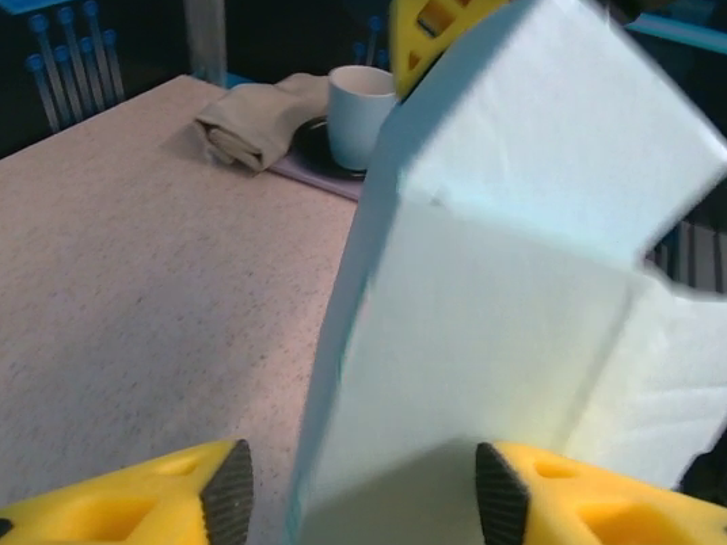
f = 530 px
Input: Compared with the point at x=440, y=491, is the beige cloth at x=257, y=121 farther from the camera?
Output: Yep
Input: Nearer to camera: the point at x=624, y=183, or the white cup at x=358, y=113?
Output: The closer one is the point at x=624, y=183.
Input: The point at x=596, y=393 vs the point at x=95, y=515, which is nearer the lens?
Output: the point at x=95, y=515
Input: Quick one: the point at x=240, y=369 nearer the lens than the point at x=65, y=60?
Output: Yep
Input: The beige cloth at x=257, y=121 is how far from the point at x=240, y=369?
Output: About 34.9 centimeters, straight-line.
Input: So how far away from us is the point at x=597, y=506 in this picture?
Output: It's roughly 7.0 centimeters from the lens.
